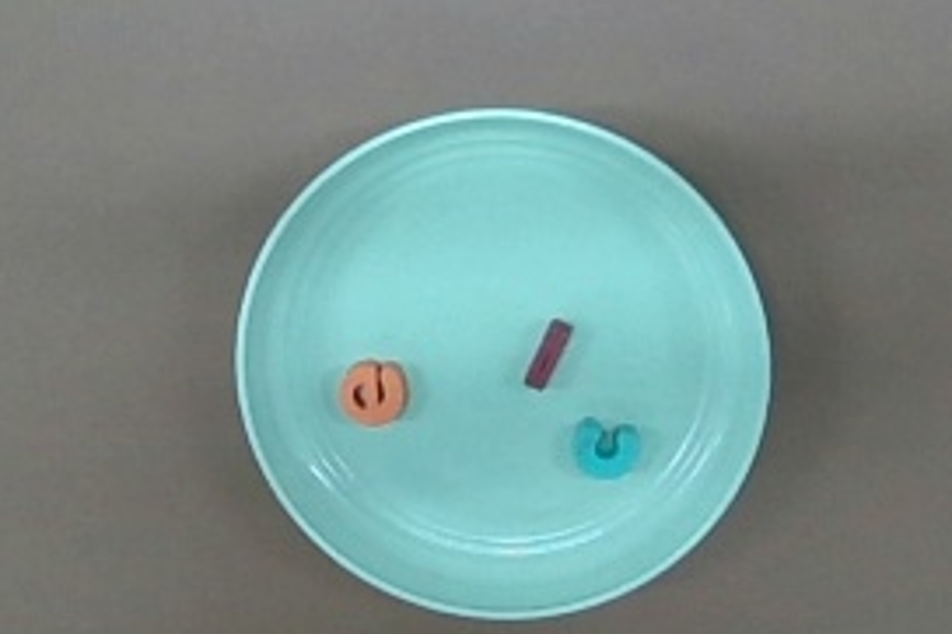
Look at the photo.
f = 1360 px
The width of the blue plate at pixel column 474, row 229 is 20 cm.
